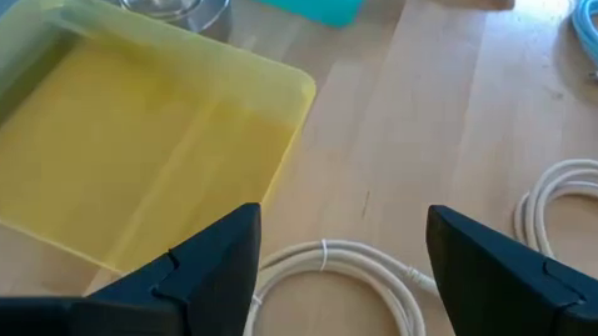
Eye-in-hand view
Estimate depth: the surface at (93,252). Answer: 30.5 cm or so.
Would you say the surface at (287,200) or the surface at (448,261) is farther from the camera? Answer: It's the surface at (287,200).
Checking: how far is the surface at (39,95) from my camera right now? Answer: The surface at (39,95) sits about 36.0 cm away.
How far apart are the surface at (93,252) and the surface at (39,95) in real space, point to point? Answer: Around 16.0 cm.
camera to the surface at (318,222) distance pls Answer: Maybe 33.0 cm.
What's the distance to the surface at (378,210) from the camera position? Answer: Roughly 33.9 cm from the viewpoint.
